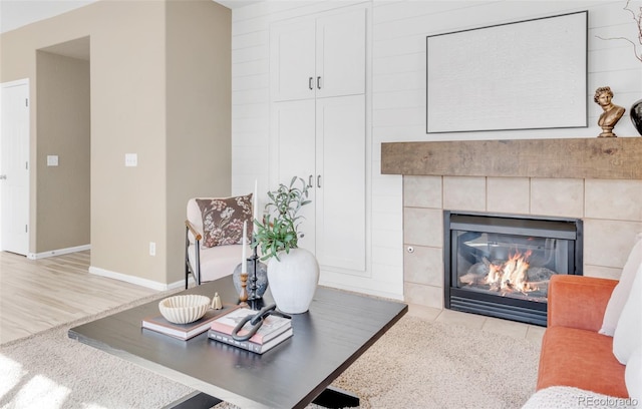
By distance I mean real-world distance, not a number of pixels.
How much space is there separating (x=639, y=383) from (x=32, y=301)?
3847 mm

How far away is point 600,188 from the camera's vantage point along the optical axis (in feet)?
8.87

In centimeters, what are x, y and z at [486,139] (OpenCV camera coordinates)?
(115, -45, 301)

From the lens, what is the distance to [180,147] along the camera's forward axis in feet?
12.5

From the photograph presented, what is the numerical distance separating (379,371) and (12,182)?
197 inches

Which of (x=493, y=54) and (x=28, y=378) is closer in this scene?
(x=28, y=378)

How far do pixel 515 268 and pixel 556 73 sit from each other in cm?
133

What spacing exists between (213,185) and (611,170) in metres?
3.19

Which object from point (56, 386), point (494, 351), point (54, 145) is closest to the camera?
point (56, 386)

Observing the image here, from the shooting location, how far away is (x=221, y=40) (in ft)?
13.6

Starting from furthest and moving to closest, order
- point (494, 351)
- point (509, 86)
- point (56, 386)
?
point (509, 86) > point (494, 351) > point (56, 386)

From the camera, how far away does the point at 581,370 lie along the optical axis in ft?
4.42

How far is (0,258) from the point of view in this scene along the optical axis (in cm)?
492

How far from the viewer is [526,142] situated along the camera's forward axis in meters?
2.77

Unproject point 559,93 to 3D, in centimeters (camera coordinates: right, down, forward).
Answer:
(152, -71, 276)

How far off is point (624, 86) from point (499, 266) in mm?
1382

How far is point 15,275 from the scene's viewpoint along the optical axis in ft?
13.7

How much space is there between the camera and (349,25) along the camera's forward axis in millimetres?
3568

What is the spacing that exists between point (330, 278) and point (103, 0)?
3322mm

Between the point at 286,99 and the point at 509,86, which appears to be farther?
the point at 286,99

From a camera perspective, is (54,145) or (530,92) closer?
(530,92)

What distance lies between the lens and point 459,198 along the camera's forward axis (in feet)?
10.3

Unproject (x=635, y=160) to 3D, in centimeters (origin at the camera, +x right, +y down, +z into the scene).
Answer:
(181, -25, 248)
